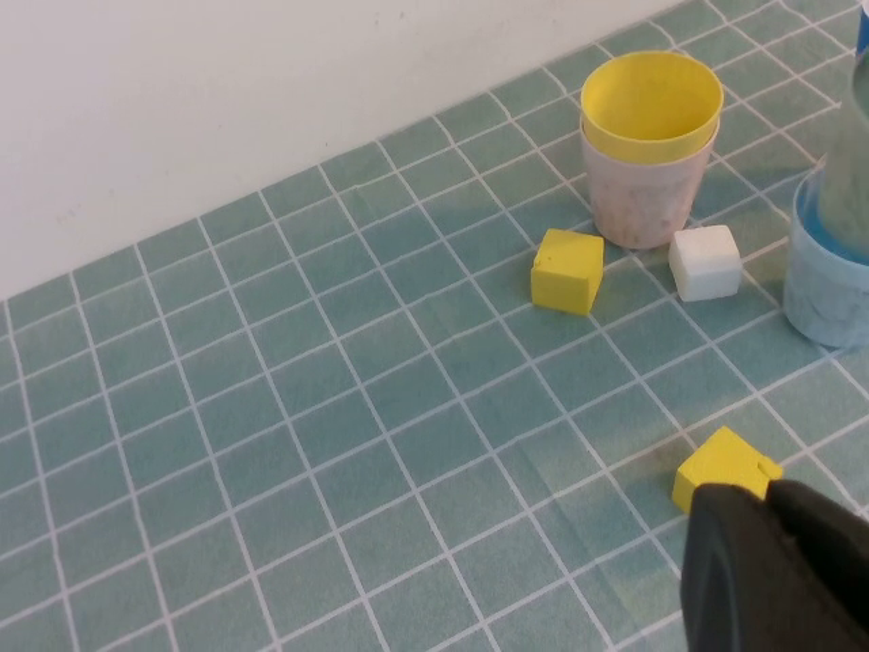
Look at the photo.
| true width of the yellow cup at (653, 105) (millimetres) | 77 |
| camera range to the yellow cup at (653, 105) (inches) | 19.8 |
